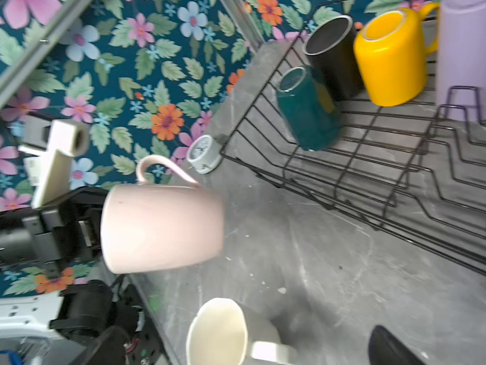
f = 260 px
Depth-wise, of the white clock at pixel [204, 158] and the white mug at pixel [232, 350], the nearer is the white mug.
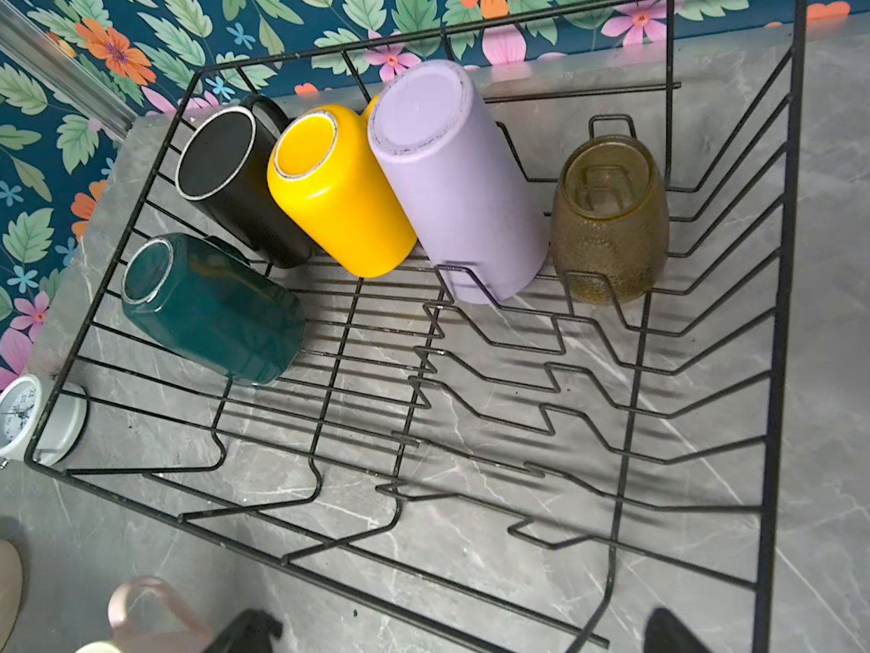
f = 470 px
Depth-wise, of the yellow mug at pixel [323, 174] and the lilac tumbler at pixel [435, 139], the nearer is the lilac tumbler.
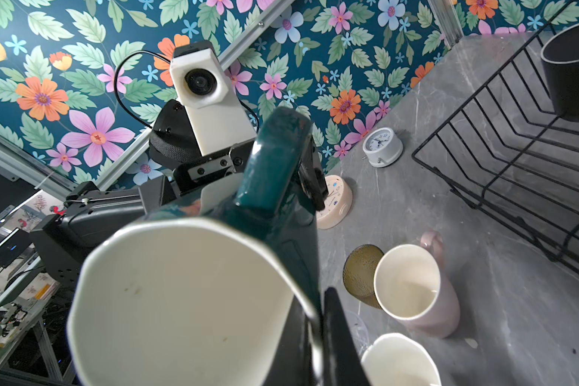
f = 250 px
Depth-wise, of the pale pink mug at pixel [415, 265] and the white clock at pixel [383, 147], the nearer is the pale pink mug.
